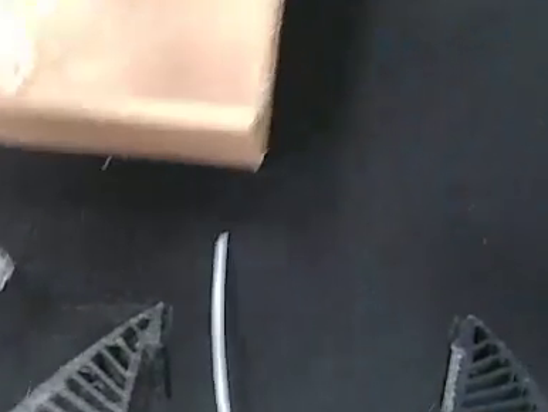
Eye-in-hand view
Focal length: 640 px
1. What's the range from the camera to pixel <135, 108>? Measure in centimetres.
Its depth is about 19.7 cm.
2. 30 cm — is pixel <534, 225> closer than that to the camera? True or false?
true
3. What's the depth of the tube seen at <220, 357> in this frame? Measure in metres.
The camera is 0.230 m from the tube seen at <220, 357>.
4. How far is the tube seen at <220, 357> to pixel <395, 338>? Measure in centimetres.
Straight line: 6.2 cm.
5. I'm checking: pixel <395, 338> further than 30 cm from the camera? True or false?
false
